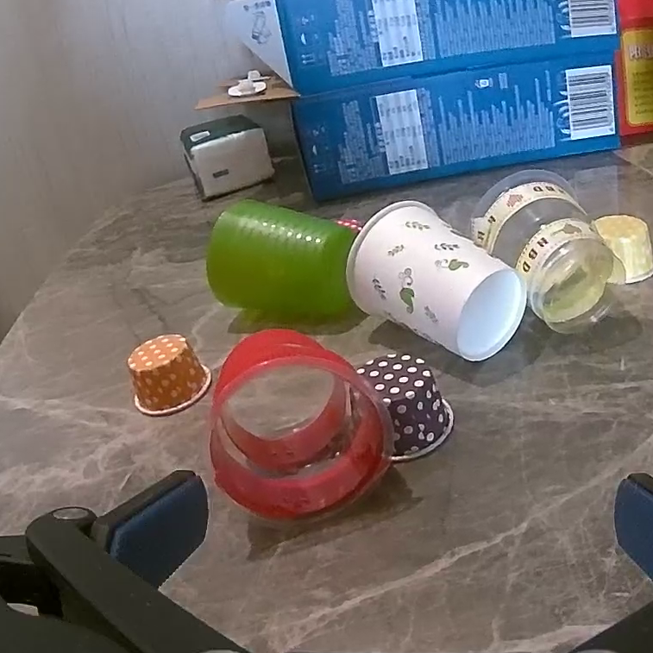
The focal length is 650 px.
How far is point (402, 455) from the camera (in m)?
0.275
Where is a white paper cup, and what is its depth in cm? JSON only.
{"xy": [412, 273], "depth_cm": 31.6}
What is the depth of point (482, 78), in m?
0.534
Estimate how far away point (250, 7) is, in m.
0.471
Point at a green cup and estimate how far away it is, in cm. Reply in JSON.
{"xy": [279, 261], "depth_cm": 36.9}
